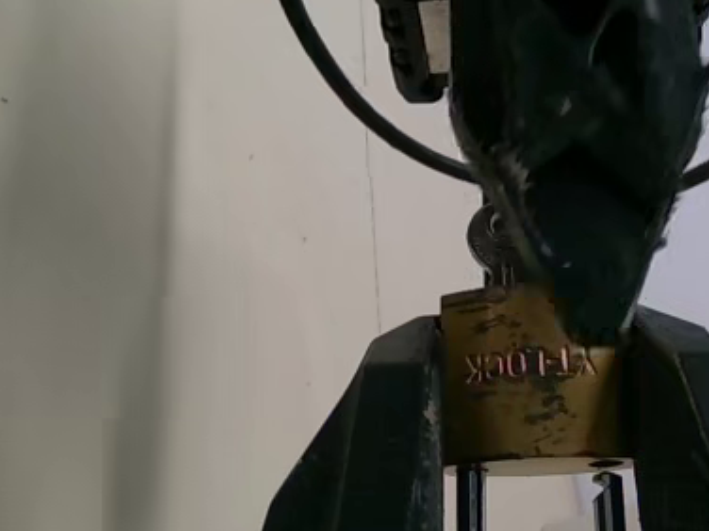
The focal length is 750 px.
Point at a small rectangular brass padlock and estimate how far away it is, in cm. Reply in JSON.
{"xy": [530, 400], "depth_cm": 9.0}
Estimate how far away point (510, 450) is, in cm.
8.9
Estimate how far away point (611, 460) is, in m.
0.090
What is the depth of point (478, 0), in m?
0.078
